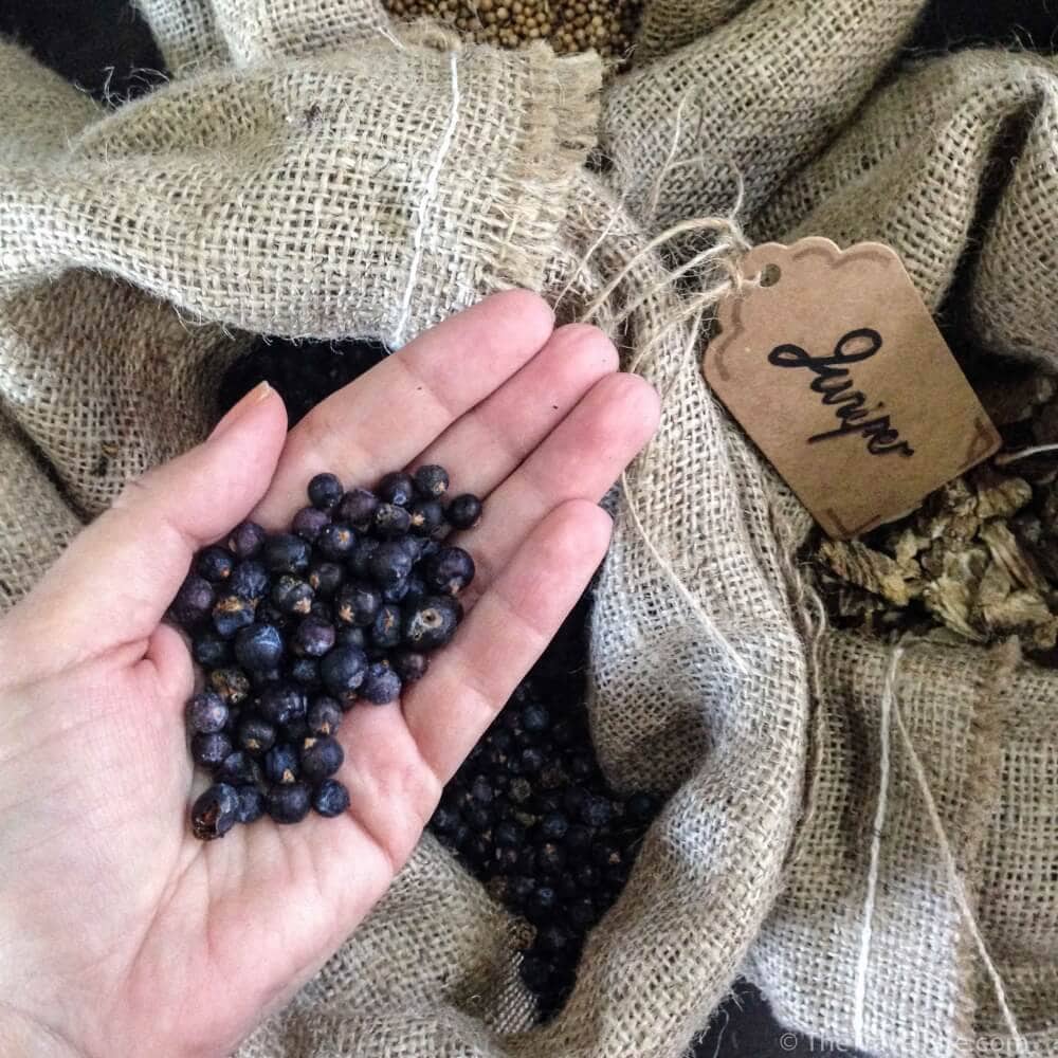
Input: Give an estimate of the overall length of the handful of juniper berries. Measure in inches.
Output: ~3.4in.
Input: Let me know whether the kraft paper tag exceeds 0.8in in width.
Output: Yes.
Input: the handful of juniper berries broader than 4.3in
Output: No.
